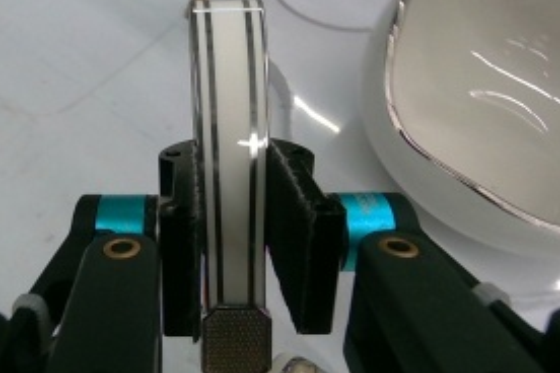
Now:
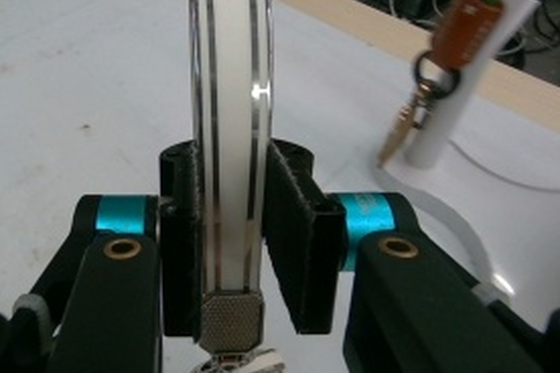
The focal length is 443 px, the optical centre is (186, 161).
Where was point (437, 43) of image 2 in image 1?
out of view
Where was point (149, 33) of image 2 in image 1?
out of view
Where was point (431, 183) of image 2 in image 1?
hidden
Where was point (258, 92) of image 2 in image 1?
moved
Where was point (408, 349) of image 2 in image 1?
on the gripper
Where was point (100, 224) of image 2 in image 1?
on the gripper
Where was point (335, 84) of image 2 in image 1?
out of view
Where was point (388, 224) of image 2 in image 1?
on the gripper
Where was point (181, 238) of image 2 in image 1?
on the gripper
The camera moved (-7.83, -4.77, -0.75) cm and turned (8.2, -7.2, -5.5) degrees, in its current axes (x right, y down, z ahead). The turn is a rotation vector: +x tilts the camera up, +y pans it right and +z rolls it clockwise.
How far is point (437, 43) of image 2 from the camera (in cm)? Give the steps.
Same point in image 1: out of view, so can't triangulate
Depth by eye ≈ 21.3 cm
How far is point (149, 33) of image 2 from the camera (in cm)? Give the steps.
Same point in image 1: out of view, so can't triangulate
Depth by eye ≈ 43.6 cm
